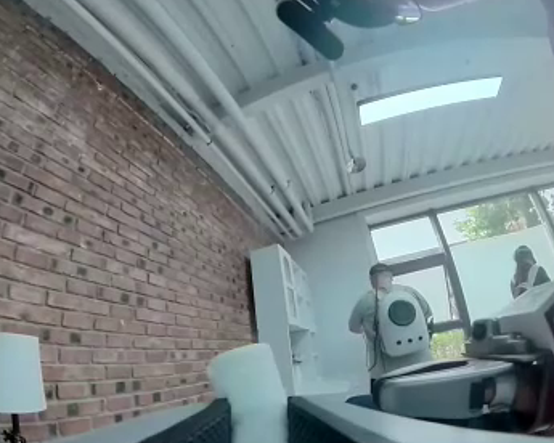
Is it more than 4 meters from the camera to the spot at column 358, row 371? nope
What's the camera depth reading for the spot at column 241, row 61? 1.69 meters
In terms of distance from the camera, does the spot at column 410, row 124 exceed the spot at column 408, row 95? yep
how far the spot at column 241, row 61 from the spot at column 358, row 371 3.07 meters
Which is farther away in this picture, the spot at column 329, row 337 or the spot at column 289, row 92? the spot at column 329, row 337
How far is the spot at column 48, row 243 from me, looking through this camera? 0.62 meters
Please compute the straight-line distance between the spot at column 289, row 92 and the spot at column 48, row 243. 1.72 meters
